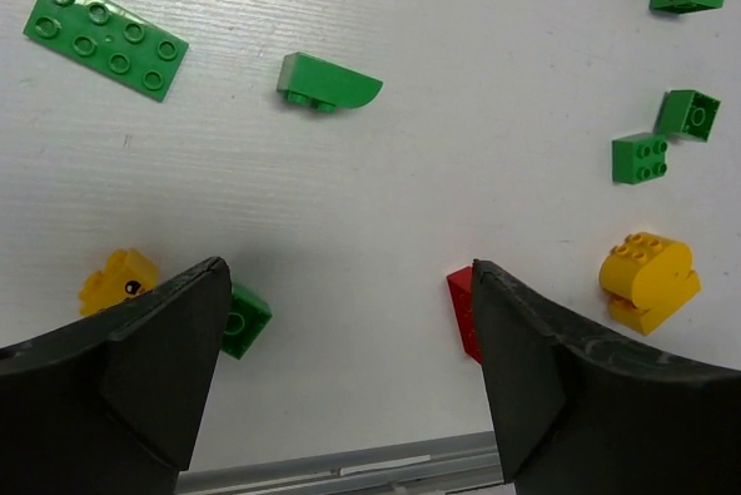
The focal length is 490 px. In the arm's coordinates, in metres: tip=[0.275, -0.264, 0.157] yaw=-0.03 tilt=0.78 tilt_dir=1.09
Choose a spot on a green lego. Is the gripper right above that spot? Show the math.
Green lego: at (73, 21)
Spot straight below the gripper: (258, 197)
Offset right in the picture ~ -0.083 m
Offset up in the picture ~ 0.089 m
Picture right, in the arm's axes = (cos(yaw), sin(yaw)) = (cos(-0.03), sin(-0.03)) = (1.000, -0.030)
Picture up, in the arm's axes = (-sin(yaw), cos(yaw)) = (0.030, 1.000)
Move = offset right * picture right + offset up * picture up = -0.083 * (1.000, -0.030) + 0.089 * (0.030, 1.000) = (-0.080, 0.091) m
Goal = tip + move = (0.275, -0.264) + (-0.080, 0.091) = (0.195, -0.173) m
Length of the move = sqrt((-0.080)**2 + 0.091**2) = 0.121 m
Lined up (within 0.02 m)? 0.121 >= 0.02, so no
